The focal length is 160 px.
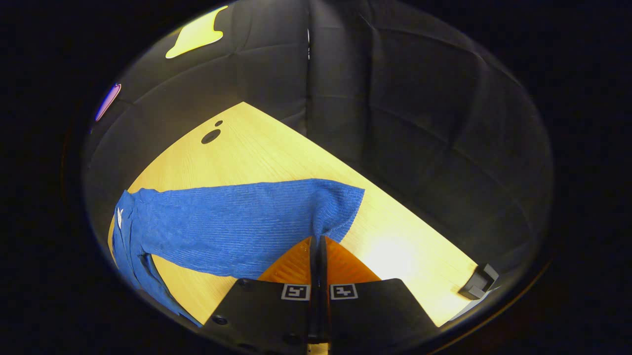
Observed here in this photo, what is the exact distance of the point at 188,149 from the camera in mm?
295

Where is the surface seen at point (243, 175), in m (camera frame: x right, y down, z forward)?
(-0.111, -0.010, 0.219)

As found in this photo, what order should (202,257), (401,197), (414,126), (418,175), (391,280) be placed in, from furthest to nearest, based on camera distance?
(401,197)
(418,175)
(414,126)
(202,257)
(391,280)

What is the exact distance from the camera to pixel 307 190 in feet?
0.609

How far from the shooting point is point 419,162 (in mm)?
463

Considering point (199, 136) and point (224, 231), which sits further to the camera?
point (199, 136)

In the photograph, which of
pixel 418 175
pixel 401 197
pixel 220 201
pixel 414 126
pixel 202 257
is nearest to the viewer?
pixel 202 257

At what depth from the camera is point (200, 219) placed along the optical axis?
0.553 feet

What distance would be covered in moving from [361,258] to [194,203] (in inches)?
9.41

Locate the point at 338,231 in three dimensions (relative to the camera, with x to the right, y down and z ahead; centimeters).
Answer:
(2.2, 5.7, 15.1)

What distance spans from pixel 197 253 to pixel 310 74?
696 mm

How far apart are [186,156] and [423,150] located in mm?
673

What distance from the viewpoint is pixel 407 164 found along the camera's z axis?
50.9 cm

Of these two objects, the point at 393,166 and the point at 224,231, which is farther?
the point at 393,166

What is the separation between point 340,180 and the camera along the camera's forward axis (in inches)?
7.75

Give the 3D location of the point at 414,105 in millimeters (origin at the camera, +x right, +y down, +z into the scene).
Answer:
(282, -250, 347)

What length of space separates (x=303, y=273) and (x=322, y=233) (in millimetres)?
67

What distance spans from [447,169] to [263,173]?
20.78 inches

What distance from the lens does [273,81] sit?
444 millimetres

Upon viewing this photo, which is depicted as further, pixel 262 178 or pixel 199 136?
pixel 199 136

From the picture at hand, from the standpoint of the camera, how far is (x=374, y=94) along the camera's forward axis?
41.8 centimetres

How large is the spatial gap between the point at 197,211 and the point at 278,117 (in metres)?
0.536

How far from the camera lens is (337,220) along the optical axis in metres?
0.159
